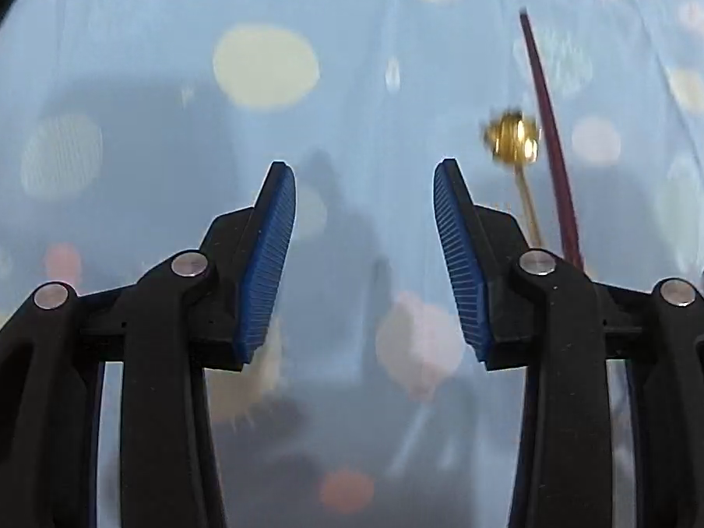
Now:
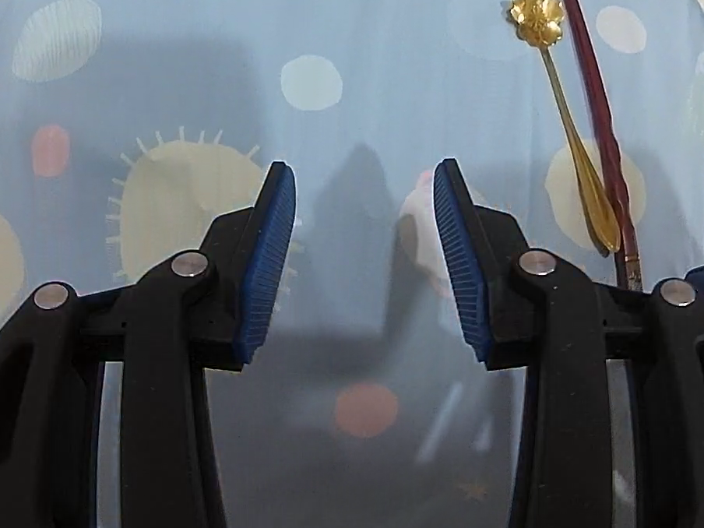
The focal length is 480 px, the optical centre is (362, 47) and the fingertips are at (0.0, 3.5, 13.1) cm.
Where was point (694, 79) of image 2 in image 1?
[666, 183]
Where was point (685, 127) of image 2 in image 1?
[654, 232]
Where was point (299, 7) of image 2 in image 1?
[286, 134]
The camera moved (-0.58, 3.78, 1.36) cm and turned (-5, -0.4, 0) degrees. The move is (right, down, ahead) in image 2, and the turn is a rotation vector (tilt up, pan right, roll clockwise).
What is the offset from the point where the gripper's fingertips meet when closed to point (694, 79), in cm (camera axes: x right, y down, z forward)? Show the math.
Match in image 1: (666, 183)
Lens distortion: too large to triangulate
Estimated depth ≈ 20.2 cm
Right of the camera ≈ 17.0 cm
Down from the camera ≈ 1.6 cm
Offset = (right, down, depth) - fingertips = (17.0, 1.6, 20.2) - (0.0, 3.5, 13.1) = (17.0, -1.9, 7.1) cm
Would the fingertips close on that exact spot? no
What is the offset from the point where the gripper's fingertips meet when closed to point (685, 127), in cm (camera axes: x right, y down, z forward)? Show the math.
Match in image 1: (654, 232)
Lens distortion: too large to triangulate
Estimated depth ≈ 18.5 cm
Right of the camera ≈ 15.1 cm
Down from the camera ≈ 3.7 cm
Offset = (right, down, depth) - fingertips = (15.1, 3.7, 18.5) - (0.0, 3.5, 13.1) = (15.1, 0.2, 5.4) cm
Would the fingertips close on that exact spot? no
